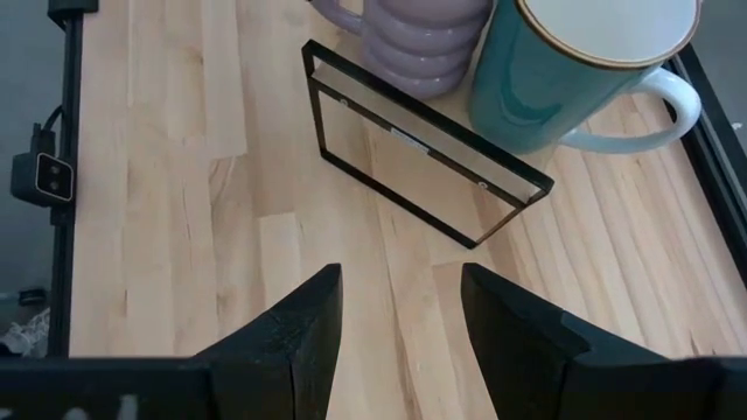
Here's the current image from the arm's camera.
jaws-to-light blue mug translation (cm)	right 9, up 6 and forward 10
